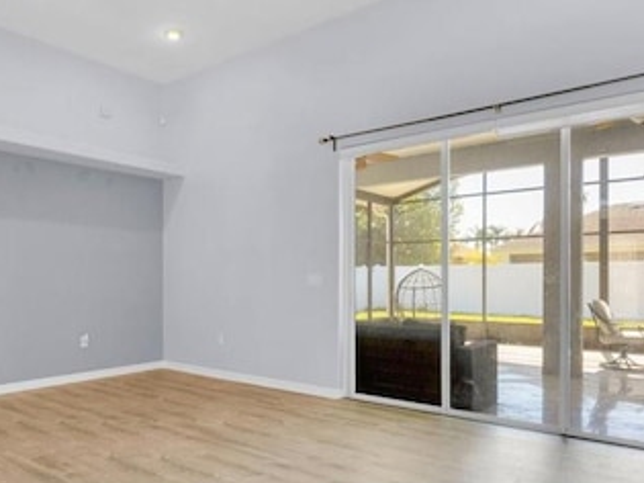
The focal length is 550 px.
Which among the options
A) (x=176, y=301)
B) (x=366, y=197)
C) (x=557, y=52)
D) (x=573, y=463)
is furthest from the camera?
(x=176, y=301)

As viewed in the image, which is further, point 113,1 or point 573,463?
point 113,1

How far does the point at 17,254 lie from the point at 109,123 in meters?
1.84

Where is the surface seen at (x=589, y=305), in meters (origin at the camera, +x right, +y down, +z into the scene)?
(1.88, 0.50, 4.54)

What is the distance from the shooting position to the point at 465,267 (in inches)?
197

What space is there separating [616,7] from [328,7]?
222cm

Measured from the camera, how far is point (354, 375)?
17.8ft

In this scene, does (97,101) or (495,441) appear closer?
(495,441)

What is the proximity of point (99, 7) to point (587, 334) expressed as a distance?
15.9 ft

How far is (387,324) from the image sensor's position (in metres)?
5.33

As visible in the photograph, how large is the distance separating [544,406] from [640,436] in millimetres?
594

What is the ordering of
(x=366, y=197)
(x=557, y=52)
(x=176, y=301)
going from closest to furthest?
(x=557, y=52), (x=366, y=197), (x=176, y=301)

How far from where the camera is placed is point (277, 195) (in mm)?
5908

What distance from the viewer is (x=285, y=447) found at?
12.4 feet

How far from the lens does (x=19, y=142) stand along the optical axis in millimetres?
4790

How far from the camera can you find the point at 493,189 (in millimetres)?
4955

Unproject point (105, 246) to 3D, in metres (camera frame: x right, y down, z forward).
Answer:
(-2.58, 0.05, 6.12)

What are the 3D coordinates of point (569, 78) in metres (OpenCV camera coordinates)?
(1.70, -1.15, 4.59)

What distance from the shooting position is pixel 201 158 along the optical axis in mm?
6513

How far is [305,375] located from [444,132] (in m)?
2.60

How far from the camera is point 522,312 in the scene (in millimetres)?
4747

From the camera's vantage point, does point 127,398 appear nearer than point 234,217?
Yes

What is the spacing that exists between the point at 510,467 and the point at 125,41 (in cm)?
509
